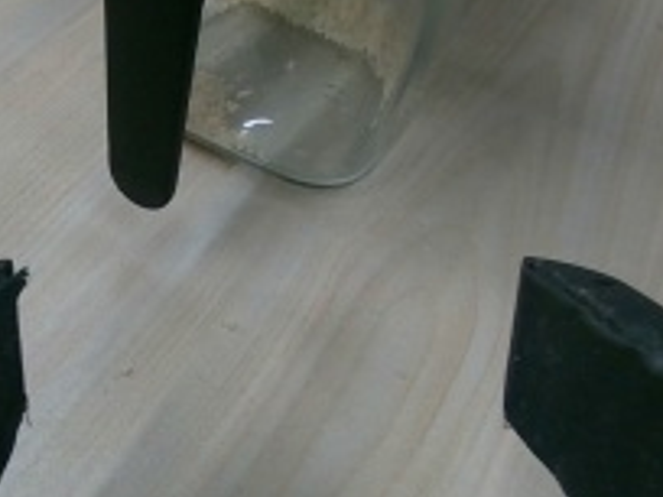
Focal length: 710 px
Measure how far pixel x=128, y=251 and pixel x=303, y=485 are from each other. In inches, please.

roughly 2.6 in

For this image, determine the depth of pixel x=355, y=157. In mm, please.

roughly 187 mm

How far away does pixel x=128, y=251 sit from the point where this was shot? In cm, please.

roughly 15.9 cm

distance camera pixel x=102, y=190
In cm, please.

roughly 16.8 cm

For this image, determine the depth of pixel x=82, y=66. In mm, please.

roughly 193 mm

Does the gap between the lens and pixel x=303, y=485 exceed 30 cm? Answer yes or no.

no

